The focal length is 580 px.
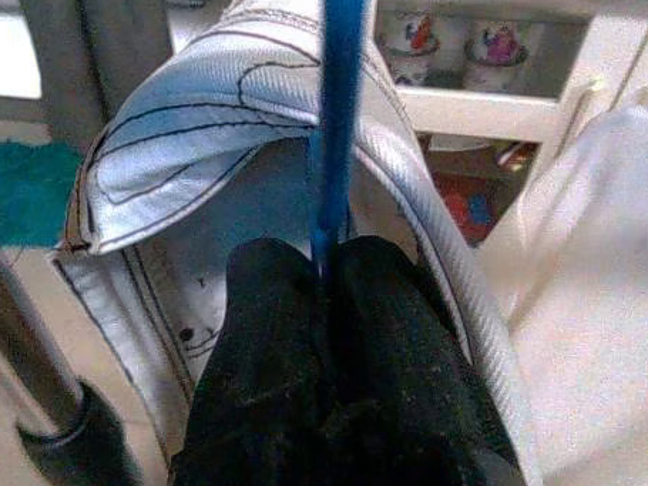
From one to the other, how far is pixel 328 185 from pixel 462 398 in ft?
0.107

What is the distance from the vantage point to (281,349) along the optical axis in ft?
0.213

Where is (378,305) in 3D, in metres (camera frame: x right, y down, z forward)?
(0.007, 0.008, 0.074)

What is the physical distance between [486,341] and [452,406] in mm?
27

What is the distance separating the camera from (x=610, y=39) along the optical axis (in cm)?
63.3

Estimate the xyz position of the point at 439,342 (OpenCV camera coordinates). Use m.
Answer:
(0.014, 0.012, 0.070)

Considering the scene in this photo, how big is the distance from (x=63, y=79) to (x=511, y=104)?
754 millimetres

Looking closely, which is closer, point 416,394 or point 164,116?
point 416,394

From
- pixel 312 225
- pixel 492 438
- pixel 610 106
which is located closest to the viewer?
pixel 492 438

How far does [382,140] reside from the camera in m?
0.095

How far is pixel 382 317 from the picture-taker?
0.072 m

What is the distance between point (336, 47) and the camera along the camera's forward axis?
0.065m

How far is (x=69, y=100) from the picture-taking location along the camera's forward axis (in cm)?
101.0

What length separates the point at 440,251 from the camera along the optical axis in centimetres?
8.9

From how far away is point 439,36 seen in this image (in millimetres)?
704

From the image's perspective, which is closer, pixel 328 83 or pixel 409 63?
pixel 328 83

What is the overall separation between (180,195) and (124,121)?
0.018 meters
